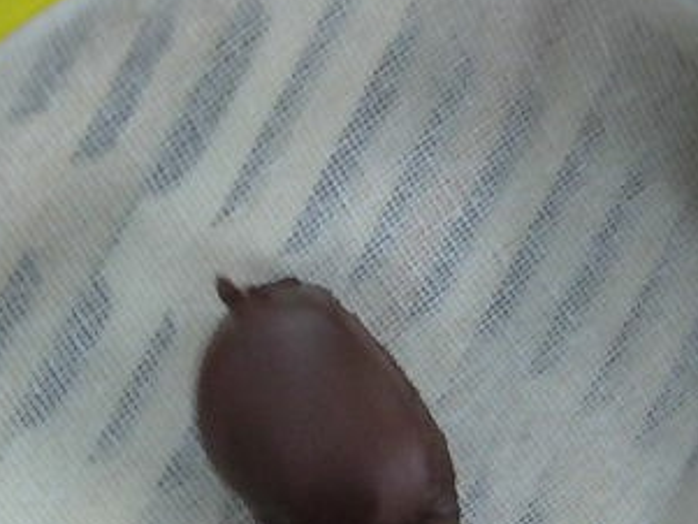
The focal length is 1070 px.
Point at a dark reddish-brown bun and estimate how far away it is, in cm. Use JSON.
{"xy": [318, 446], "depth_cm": 16.9}
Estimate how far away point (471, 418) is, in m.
0.21
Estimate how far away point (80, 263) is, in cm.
19.4
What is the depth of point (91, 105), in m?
0.19
